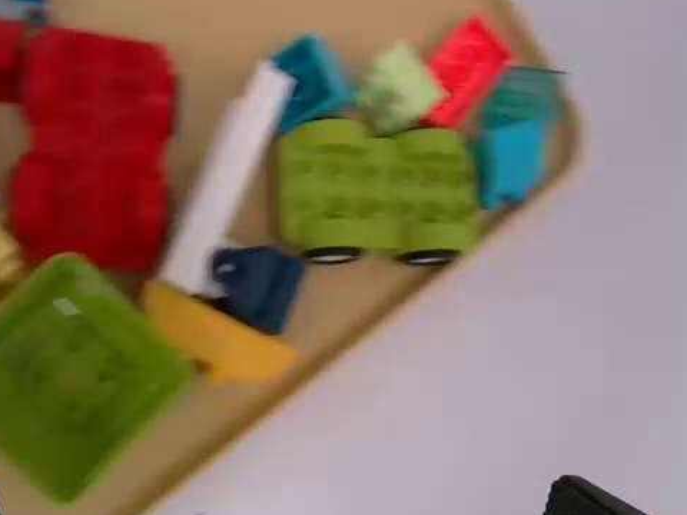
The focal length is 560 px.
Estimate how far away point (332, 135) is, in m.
0.24
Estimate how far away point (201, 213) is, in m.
0.21
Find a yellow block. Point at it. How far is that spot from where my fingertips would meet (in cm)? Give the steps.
Where the fingertips would meet: at (274, 511), depth ≈ 9.5 cm
Yellow block: at (235, 352), depth ≈ 21.4 cm
Forward = object depth - fingertip depth = 21.4 - 9.5 = 11.9 cm
Right of the fingertips ≈ -1.4 cm
Down from the fingertips ≈ -1.8 cm
Total distance = sqrt(forward^2 + right^2 + down^2) = sqrt(11.9^2 + (-1.4)^2 + (-1.8)^2) = 12.1 cm
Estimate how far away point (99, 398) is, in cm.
19.2
